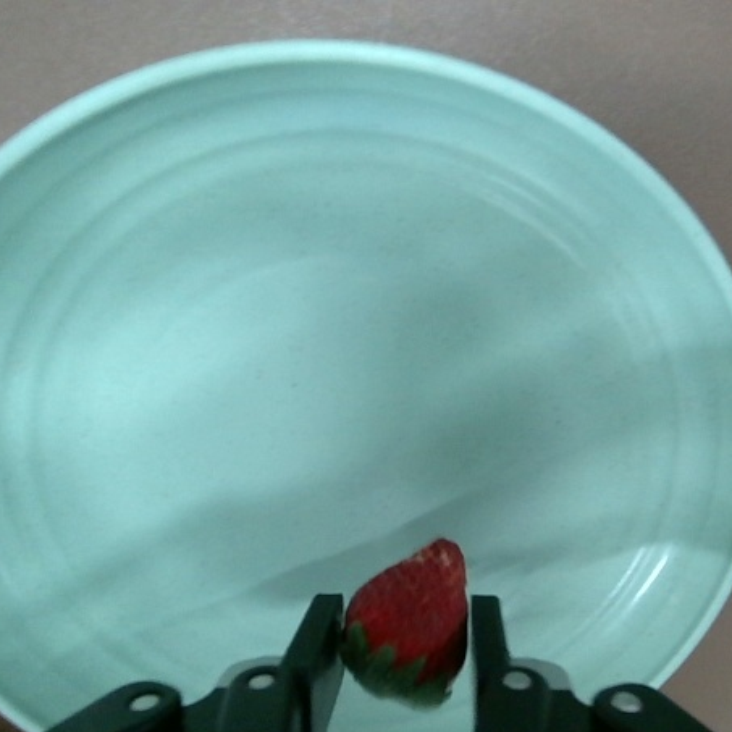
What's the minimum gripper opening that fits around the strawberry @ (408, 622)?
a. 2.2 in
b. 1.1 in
b
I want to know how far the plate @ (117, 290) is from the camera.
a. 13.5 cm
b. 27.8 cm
a
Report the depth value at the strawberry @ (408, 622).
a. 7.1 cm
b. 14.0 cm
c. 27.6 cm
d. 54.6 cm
b
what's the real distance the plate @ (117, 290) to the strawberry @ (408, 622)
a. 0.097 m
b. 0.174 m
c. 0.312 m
a
